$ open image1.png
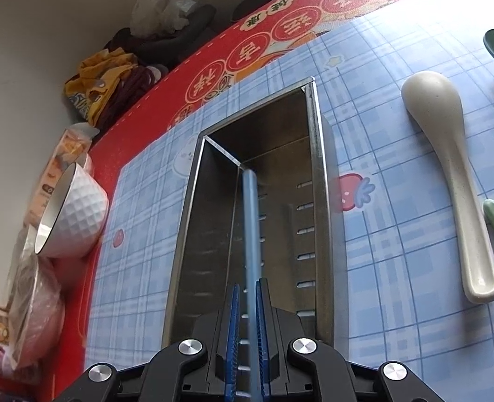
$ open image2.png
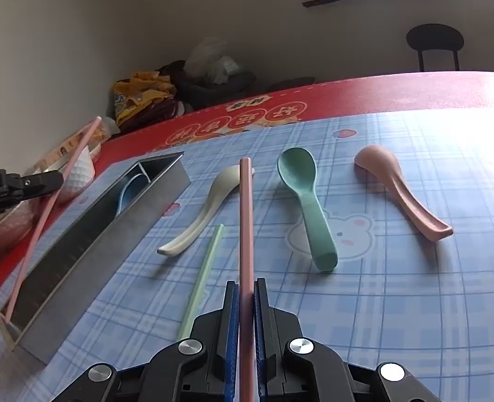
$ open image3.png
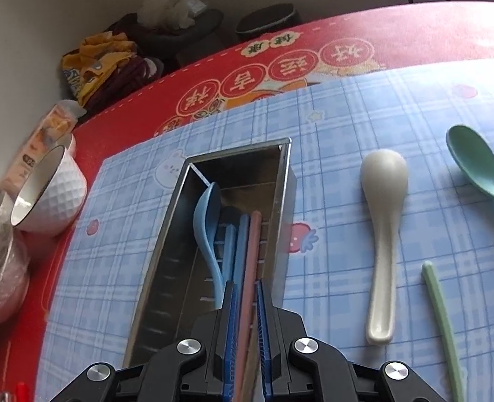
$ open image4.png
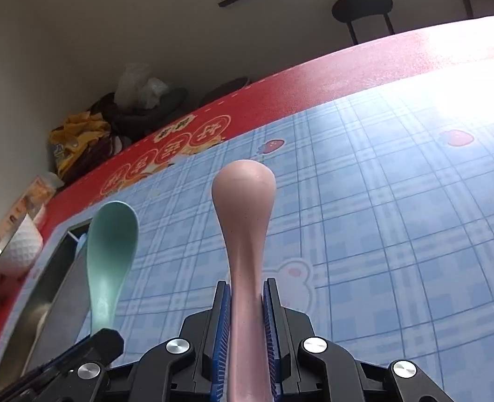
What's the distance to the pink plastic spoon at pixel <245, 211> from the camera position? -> ~14.3 cm
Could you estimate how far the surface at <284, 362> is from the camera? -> ~7.1 cm
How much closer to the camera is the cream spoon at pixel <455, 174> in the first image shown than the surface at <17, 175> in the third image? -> 39.4 cm
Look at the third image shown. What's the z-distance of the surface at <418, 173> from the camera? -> ~18.8 cm
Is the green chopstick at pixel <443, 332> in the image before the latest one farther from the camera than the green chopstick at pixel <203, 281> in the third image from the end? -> Nope
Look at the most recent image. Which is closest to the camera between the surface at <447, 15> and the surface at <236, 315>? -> The surface at <236, 315>
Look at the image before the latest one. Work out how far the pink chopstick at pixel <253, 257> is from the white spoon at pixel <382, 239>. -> ~9.1 cm
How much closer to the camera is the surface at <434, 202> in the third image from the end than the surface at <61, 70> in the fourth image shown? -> 87.7 cm
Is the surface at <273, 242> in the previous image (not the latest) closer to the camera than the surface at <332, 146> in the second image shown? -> Yep
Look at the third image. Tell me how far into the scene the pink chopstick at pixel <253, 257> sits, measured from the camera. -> ~20.5 cm
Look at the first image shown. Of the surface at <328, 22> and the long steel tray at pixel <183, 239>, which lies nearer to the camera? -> The long steel tray at pixel <183, 239>
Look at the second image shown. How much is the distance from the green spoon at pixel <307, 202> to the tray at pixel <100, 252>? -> ~19.0 cm
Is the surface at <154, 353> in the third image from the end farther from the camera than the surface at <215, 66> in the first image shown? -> Nope
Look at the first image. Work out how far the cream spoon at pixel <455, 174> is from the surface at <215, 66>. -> ~33.9 cm
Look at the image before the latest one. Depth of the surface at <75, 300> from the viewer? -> ~27.3 cm
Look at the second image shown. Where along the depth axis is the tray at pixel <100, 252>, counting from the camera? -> ~24.2 cm
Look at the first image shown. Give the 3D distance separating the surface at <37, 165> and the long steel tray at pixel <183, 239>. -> ~76.6 cm
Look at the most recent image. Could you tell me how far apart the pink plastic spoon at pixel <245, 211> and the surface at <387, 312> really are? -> ~8.7 cm
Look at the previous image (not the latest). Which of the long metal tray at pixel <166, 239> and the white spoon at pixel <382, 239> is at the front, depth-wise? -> The white spoon
